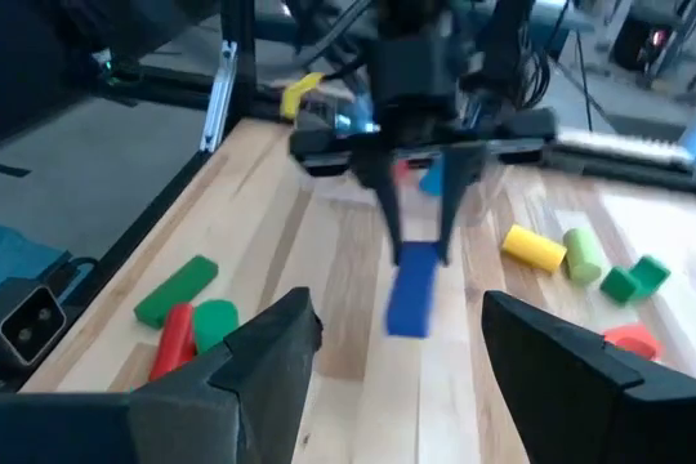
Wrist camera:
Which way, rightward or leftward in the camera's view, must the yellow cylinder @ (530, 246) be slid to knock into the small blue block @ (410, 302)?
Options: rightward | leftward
leftward
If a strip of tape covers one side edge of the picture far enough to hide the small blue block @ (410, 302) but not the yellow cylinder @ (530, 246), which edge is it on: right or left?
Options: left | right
left
